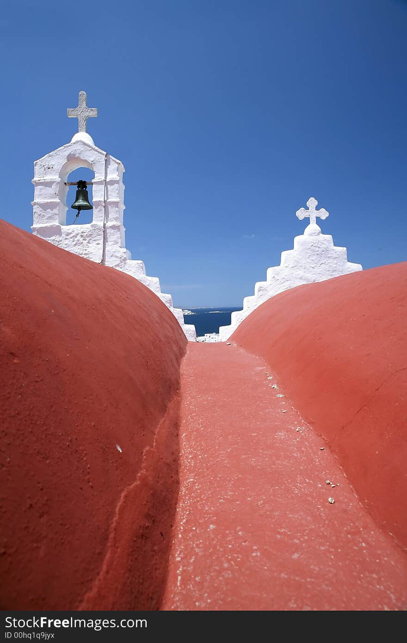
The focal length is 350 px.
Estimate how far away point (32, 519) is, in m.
1.141
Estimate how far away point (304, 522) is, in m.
1.473
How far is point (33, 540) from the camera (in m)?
1.130
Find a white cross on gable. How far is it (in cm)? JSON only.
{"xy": [82, 112], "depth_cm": 425.5}
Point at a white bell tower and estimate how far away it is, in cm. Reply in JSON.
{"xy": [105, 207], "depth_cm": 416.0}
